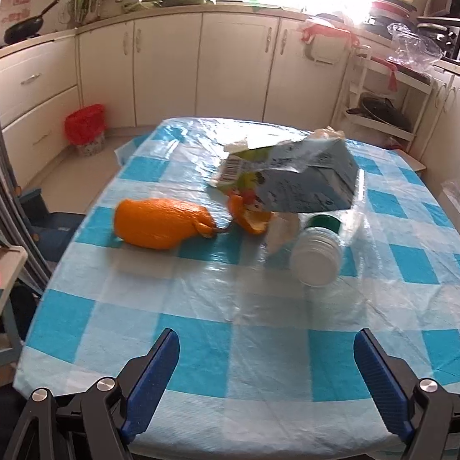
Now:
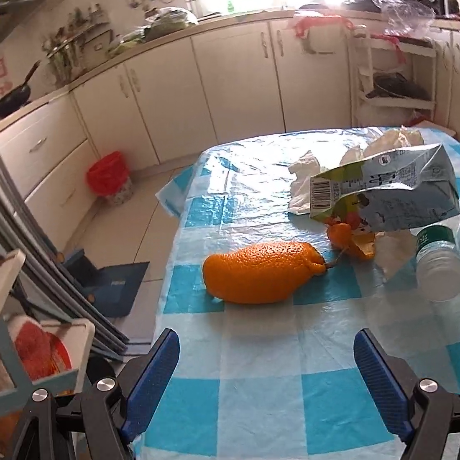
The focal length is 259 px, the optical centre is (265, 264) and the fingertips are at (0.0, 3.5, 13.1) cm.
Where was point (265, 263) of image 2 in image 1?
[158, 212]
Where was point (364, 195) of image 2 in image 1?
[261, 174]
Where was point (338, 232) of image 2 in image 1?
[233, 203]
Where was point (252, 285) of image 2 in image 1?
[143, 229]
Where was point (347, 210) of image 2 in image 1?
[246, 185]
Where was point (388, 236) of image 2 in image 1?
[281, 218]
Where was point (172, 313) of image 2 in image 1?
[81, 243]
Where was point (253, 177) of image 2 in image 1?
[193, 150]
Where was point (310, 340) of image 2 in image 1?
[177, 287]
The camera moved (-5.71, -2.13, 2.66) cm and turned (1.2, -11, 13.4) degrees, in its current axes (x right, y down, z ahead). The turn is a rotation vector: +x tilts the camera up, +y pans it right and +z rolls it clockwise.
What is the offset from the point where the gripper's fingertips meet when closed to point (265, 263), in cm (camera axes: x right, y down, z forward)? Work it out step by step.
Same point in image 1: (158, 212)
Lens distortion: too large to triangulate
Depth ≈ 19.6 cm
Right of the camera = (x - centre x) × depth / focal length = (265 - 265) × 19.6 / 259 = 0.0 cm
Down from the camera = (y - centre y) × depth / focal length = (263 - 264) × 19.6 / 259 = -0.1 cm
From the fingertips = (right, down, depth) - fingertips = (0.0, -0.1, 19.6) - (0.0, 3.5, 13.1) = (0.0, -3.6, 6.5) cm
If I closed now, would that point be between the fingertips? no
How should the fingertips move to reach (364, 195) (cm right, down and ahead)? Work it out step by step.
Same point in image 1: (261, 174)
Lens distortion: too large to triangulate
Depth ≈ 18.6 cm
Right of the camera ≈ 7.7 cm
Down from the camera ≈ -5.3 cm
From the fingertips = (right, down, depth) - fingertips = (7.7, -5.3, 18.6) - (0.0, 3.5, 13.1) = (7.7, -8.8, 5.5) cm
If I closed now, would that point be between the fingertips? no
